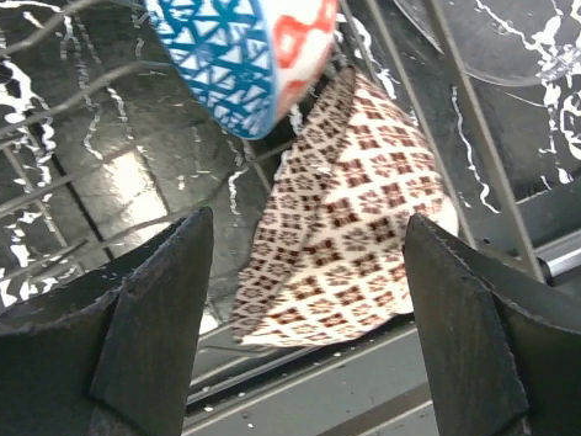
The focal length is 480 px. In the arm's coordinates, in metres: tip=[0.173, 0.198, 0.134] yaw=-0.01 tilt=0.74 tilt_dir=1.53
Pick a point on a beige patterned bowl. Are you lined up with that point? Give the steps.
Beige patterned bowl: at (324, 280)
Going straight down, the gripper lands at: (305, 225)
Offset right in the picture: about 0.006 m
Offset up in the picture: about -0.017 m
Picture right, in the arm's axes = (cos(yaw), sin(yaw)) = (cos(-0.01), sin(-0.01)) = (1.000, -0.010)
Picture up, in the arm's axes = (-sin(yaw), cos(yaw)) = (0.010, 1.000)
Move = offset right * picture right + offset up * picture up = 0.006 * (1.000, -0.010) + (-0.017) * (0.010, 1.000) = (0.006, -0.017) m
New position = tip + move = (0.173, 0.198) + (0.006, -0.017) = (0.179, 0.181) m
Distance to move = sqrt(0.006^2 + (-0.017)^2) = 0.018 m
Lined up (within 0.02 m)? 0.018 < 0.02, so yes
